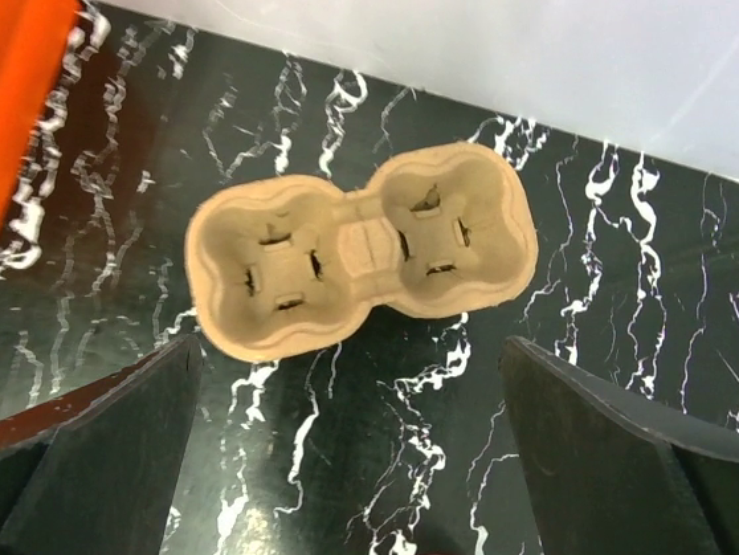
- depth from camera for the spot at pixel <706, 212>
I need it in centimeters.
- about 44.3 centimeters
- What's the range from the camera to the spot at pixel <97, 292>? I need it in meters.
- about 0.359 meters
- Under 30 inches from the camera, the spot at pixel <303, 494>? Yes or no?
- yes
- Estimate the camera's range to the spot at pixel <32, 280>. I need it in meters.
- about 0.354 meters
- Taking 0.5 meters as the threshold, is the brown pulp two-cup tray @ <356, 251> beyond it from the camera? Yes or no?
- no
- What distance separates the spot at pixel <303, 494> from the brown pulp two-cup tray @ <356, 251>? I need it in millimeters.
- about 177 millimeters
